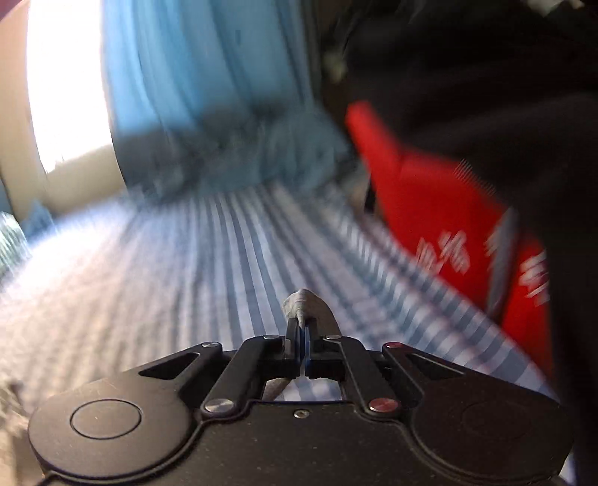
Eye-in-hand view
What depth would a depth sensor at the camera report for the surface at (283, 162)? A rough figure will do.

36 inches.

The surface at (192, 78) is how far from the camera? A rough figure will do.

38 inches.

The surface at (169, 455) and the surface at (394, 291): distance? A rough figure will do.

13 inches.

